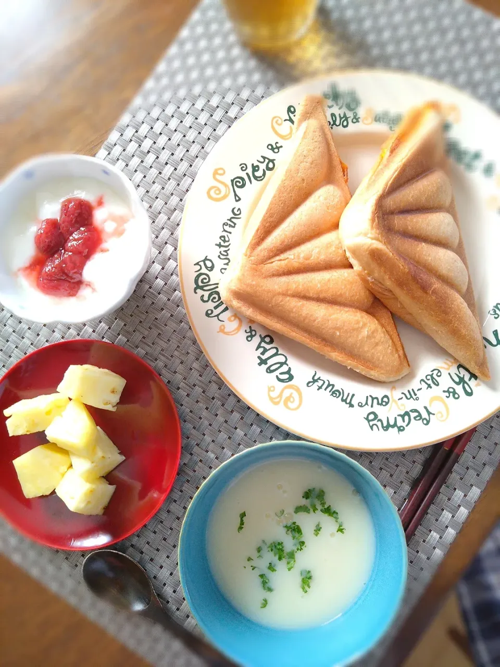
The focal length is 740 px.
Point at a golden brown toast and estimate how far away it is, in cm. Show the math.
Location: (311, 260)
Endpoints: (301, 104), (339, 362)
Size in pixels = sqrt((339 - 301)^2 + (362 - 104)^2) = 261 px
True size ≈ 14.2 cm
Distance = focal length * true size / size in pixels = 740 * 14.2 / 261 = 40.3 cm
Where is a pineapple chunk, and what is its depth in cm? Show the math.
Location: (92, 386)
Endpoints: (62, 379), (121, 393)
Size in pixels = sqrt((121 - 62)^2 + (393 - 379)^2) = 61 px
True size ≈ 3.2 cm
Distance = focal length * true size / size in pixels = 740 * 3.2 / 61 = 38.8 cm
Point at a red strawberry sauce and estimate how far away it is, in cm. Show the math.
Location: (64, 249)
Endpoints: (45, 293), (86, 199)
Size in pixels = sqrt((86 - 45)^2 + (293 - 199)^2) = 103 px
True size ≈ 5.3 cm
Distance = focal length * true size / size in pixels = 740 * 5.3 / 103 = 38.1 cm
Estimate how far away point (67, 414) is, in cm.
39.4
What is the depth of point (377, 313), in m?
0.41
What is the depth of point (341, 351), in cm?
40.6
